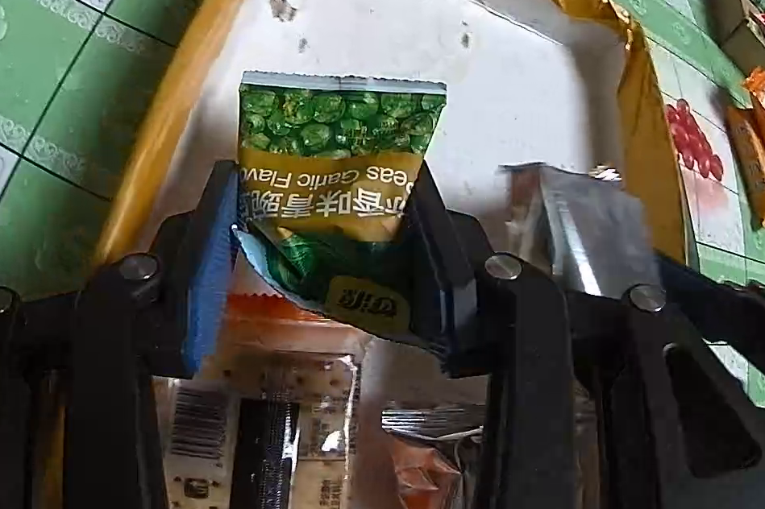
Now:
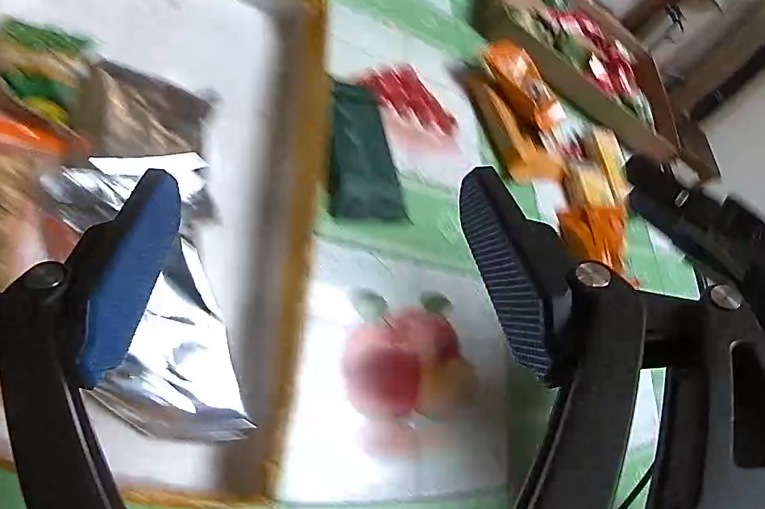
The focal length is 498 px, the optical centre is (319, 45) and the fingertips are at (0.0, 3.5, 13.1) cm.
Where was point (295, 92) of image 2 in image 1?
[615, 151]
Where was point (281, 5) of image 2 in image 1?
[586, 36]
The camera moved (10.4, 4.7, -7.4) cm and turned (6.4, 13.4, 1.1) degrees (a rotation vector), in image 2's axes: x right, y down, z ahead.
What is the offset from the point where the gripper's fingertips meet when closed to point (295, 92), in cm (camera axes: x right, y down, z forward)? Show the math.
Match in image 1: (615, 151)
Lens distortion: too large to triangulate
Depth ≈ 28.6 cm
Right of the camera = (x - centre x) * depth / focal length = (295 - 319) * 28.6 / 498 = -1.4 cm
Down from the camera = (y - centre y) * depth / focal length = (92 - 45) * 28.6 / 498 = 2.7 cm
From the fingertips = (right, down, depth) - fingertips = (-1.4, 2.7, 28.6) - (0.0, 3.5, 13.1) = (-1.4, -0.8, 15.5) cm
Between the fingers? no
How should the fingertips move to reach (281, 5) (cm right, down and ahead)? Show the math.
Match in image 1: (586, 36)
Lens distortion: too large to triangulate
Depth ≈ 32.6 cm
Right of the camera = (x - centre x) * depth / focal length = (281 - 319) * 32.6 / 498 = -2.5 cm
Down from the camera = (y - centre y) * depth / focal length = (5 - 45) * 32.6 / 498 = -2.6 cm
From the fingertips = (right, down, depth) - fingertips = (-2.5, -2.6, 32.6) - (0.0, 3.5, 13.1) = (-2.5, -6.1, 19.5) cm
Between the fingers? no
